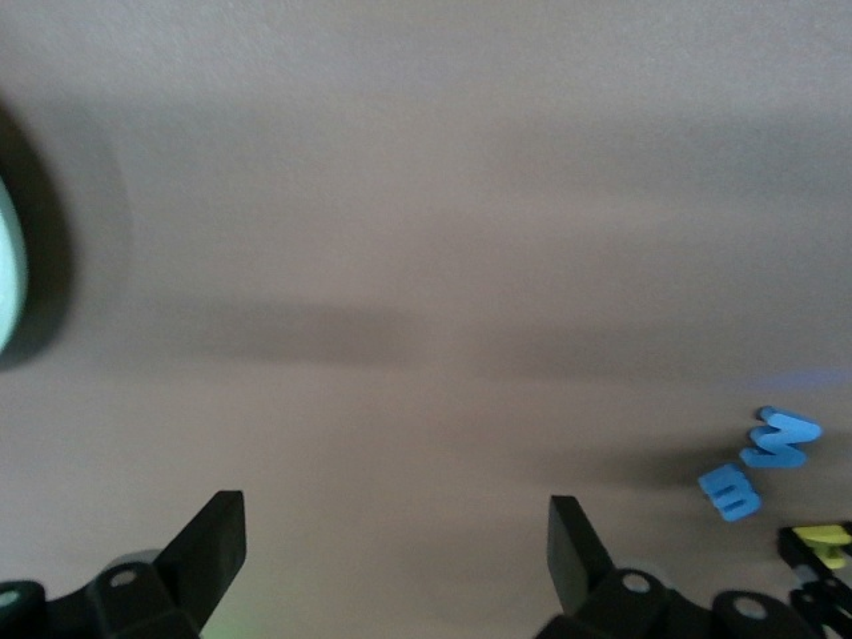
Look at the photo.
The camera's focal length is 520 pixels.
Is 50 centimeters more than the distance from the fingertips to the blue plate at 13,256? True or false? true
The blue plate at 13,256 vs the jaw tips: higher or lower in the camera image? higher
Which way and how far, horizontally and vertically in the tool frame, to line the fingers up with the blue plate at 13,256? 19.0 centimeters left, then 8.8 centimeters up
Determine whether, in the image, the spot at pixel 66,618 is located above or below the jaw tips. below
